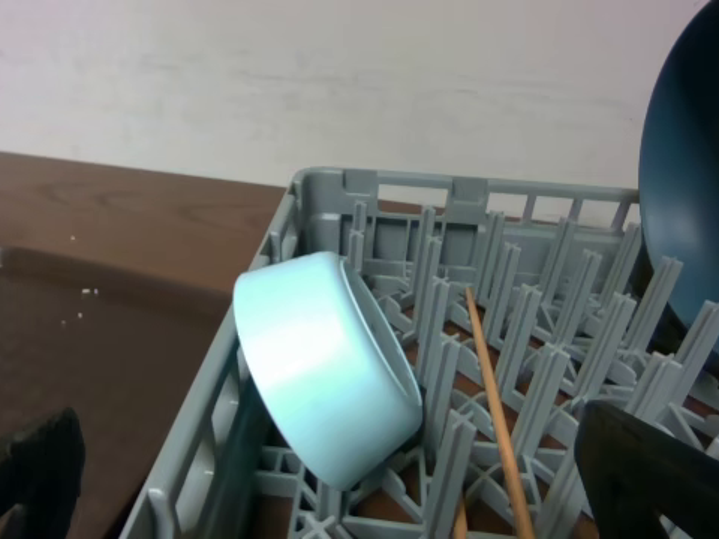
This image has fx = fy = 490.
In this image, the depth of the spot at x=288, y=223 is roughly thirty-five centimetres.
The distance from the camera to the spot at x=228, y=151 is sixty-three centimetres.
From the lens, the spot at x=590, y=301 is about forty-two centimetres away.
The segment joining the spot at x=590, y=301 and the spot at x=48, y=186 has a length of sixty-three centimetres.
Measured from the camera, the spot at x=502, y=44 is fifty-two centimetres away.
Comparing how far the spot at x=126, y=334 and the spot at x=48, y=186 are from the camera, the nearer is the spot at x=126, y=334.
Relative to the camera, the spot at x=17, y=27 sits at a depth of sixty centimetres.
